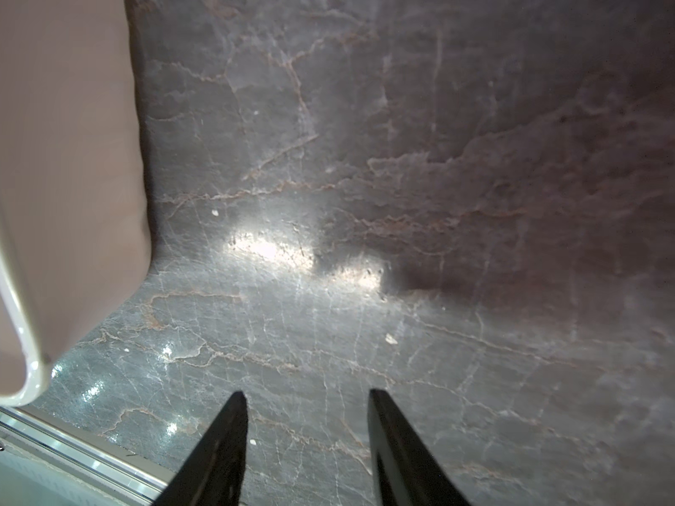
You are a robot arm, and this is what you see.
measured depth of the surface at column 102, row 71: 0.087 meters
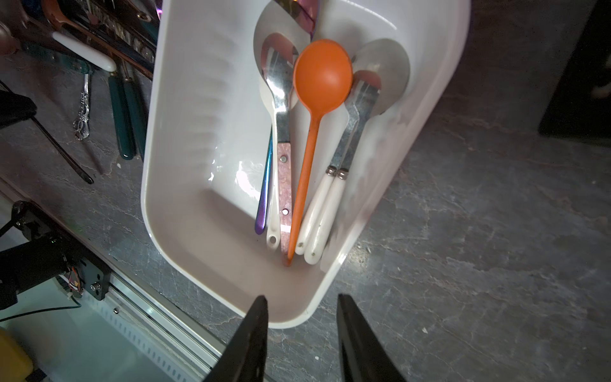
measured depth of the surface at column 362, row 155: 0.173 meters
